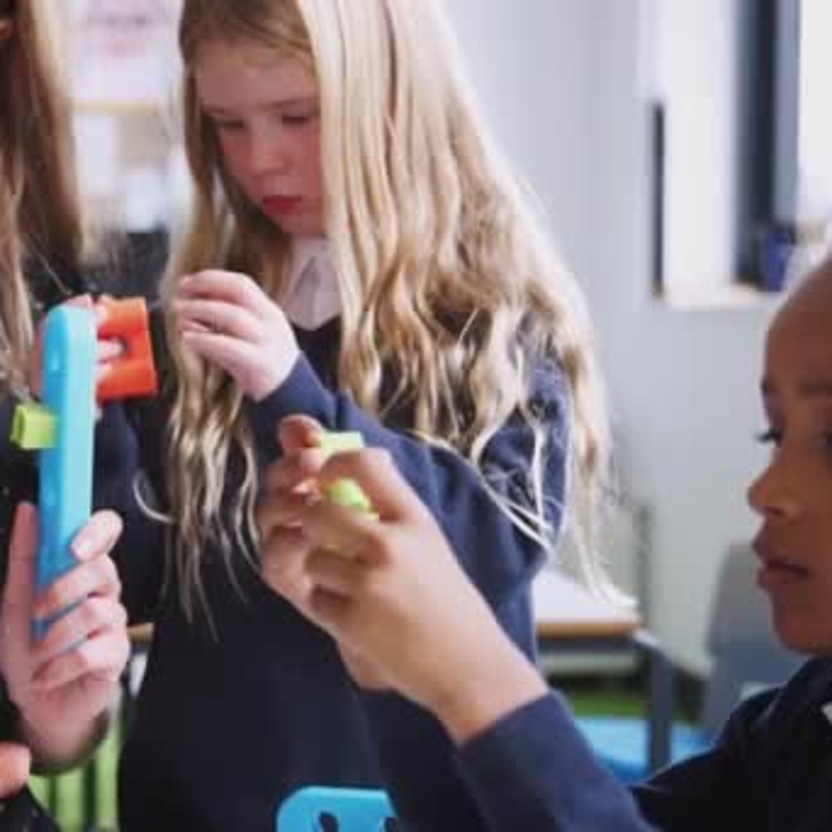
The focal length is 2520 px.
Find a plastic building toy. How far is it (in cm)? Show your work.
Location: (76, 417)
Edges: (35, 636), (105, 302)
Apparent size = sqrt((105 - 35)^2 + (636 - 302)^2) = 341 px
Physical size: about 20.0 cm
Depth = focal length * physical size / apparent size = 2520 * 20.0 / 341 = 147.8 cm
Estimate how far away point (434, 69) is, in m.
1.84
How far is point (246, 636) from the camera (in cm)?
179.3
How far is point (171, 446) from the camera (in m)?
1.82
